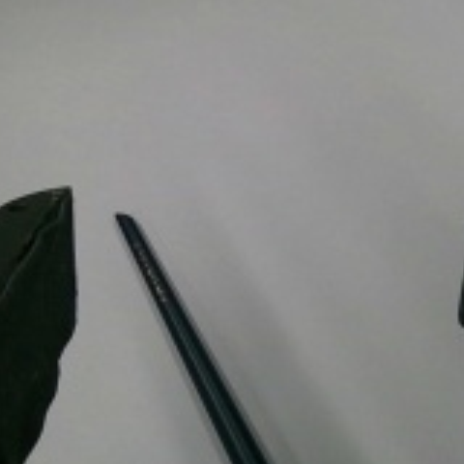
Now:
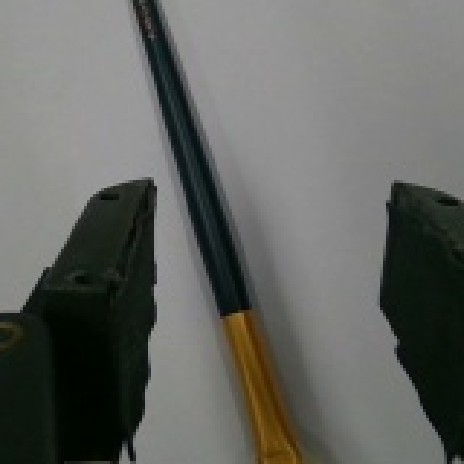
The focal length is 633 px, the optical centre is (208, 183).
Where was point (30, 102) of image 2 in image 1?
[77, 375]
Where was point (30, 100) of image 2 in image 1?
[76, 373]
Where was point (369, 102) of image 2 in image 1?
[374, 311]
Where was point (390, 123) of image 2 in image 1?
[397, 325]
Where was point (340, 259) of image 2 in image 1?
out of view
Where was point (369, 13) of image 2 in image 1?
[352, 234]
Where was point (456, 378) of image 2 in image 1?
on the gripper
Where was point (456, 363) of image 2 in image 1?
on the gripper
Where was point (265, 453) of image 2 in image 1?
out of view
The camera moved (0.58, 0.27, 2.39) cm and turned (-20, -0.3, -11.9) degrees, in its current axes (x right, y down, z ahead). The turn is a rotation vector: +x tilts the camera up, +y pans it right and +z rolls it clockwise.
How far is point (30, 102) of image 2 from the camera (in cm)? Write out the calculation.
In image 1: (77, 375)
Lens distortion: small
Corrected for the turn = (77, 375) rotated by (20, 0.3, 11.9) degrees = (72, 120)
Shift in x = 72 - 30 = 42 px
Pixels from centre = 72 - 208 = -136 px
Depth = (focal length · move right - pixels from centre · move ahead) / shift = (633 · 0.58 - (-136) · 2.39) / 42 = (367.14 - (-325.04)) / 42 = 692.18 / 42 = 16.5 cm
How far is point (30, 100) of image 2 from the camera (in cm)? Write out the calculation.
In image 1: (76, 373)
Lens distortion: small
Corrected for the turn = (76, 373) rotated by (20, 0.3, 11.9) degrees = (71, 118)
Shift in x = 71 - 30 = 41 px
Pixels from centre = 71 - 208 = -137 px
Depth = (focal length · move right - pixels from centre · move ahead) / shift = (633 · 0.58 - (-137) · 2.39) / 41 = (367.14 - (-327.43)) / 41 = 694.57 / 41 = 16.9 cm
